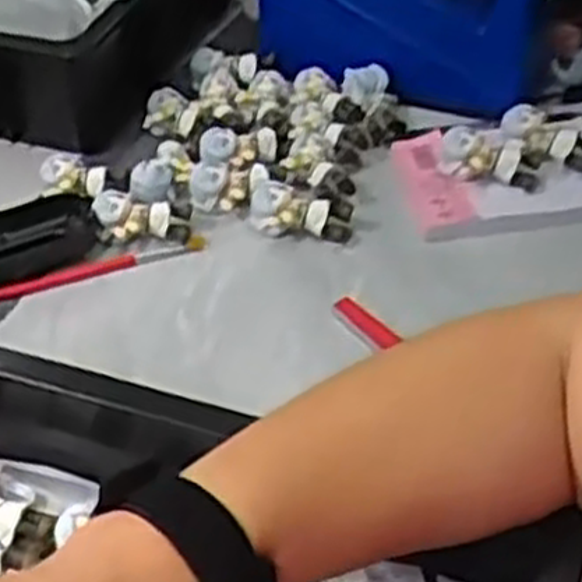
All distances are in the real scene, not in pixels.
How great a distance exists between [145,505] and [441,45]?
411 millimetres

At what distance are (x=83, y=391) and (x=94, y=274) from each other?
17.7 cm

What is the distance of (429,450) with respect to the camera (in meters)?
0.346

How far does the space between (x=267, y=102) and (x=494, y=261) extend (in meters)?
0.183

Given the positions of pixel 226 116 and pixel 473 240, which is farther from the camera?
pixel 226 116

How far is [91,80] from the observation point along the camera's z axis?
2.237 ft

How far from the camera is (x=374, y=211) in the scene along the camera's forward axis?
2.123 ft

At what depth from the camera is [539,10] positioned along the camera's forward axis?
661 millimetres

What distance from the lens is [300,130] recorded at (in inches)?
26.40

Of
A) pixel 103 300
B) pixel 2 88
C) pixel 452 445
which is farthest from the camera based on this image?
pixel 2 88

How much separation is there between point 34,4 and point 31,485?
0.302m

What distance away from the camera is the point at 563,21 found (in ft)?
2.232

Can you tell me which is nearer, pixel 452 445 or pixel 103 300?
pixel 452 445

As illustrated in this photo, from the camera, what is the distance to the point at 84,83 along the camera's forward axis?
678mm

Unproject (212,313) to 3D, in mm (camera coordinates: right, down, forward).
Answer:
(-44, 13, 602)

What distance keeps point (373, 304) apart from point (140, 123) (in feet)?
0.701

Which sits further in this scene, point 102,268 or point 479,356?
point 102,268

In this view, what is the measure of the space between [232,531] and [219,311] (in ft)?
0.917

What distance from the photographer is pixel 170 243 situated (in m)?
0.647

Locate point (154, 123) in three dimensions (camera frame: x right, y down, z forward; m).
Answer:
(-0.090, -0.110, 0.708)

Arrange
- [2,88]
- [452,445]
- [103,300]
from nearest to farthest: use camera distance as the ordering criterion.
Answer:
1. [452,445]
2. [103,300]
3. [2,88]

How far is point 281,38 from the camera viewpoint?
703 mm

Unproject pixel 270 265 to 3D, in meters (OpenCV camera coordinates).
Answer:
(-0.012, -0.015, 0.631)
